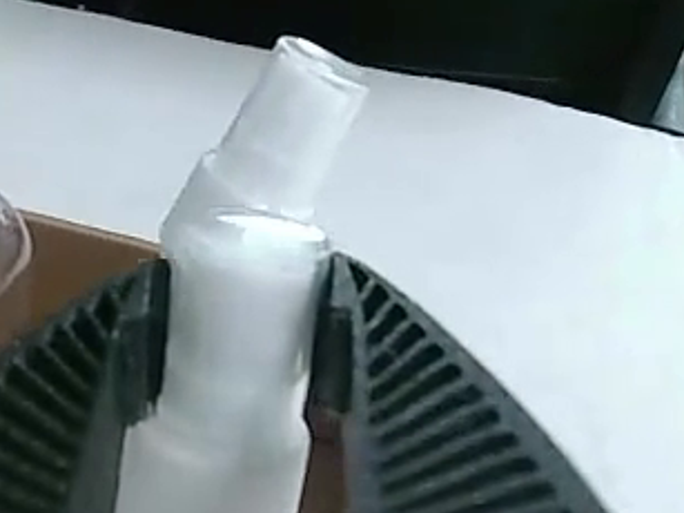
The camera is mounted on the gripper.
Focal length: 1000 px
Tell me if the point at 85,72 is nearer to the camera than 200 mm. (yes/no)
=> no
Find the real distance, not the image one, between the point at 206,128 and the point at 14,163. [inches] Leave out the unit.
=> 3.3
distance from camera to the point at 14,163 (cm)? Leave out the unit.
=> 38.3
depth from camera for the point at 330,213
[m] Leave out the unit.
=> 0.389
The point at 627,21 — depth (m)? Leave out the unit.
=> 0.623
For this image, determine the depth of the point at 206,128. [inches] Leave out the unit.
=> 16.8
